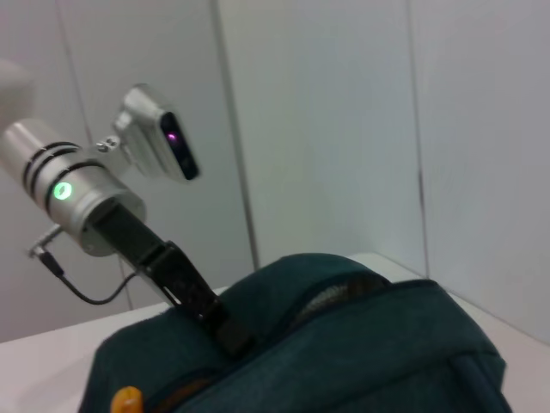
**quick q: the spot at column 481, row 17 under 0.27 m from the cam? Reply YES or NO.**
NO

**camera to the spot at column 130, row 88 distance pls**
approx. 1.34 m

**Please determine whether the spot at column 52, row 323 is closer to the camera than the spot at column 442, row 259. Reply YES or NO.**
NO

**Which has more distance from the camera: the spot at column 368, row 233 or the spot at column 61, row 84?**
the spot at column 61, row 84

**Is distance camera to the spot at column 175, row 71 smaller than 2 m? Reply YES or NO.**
YES

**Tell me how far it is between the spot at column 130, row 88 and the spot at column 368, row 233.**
approx. 0.82 m

